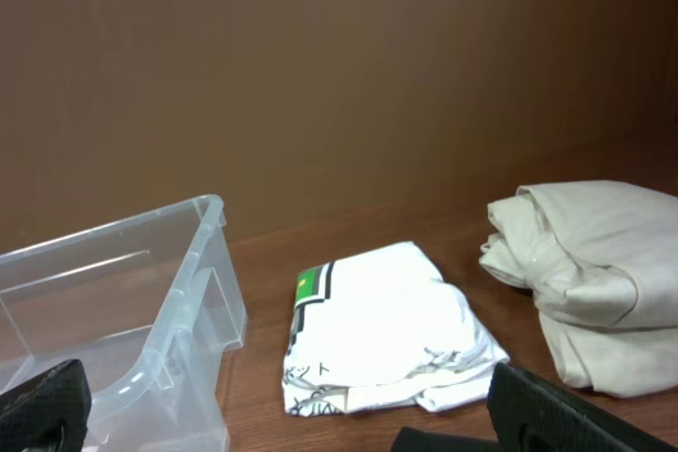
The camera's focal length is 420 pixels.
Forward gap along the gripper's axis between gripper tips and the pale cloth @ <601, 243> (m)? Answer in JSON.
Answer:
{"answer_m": 0.201}
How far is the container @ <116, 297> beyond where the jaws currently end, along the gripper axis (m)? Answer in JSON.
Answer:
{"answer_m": 0.323}
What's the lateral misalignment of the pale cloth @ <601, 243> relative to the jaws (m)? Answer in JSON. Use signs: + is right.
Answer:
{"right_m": 0.220}
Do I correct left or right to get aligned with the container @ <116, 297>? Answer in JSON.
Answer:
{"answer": "left"}
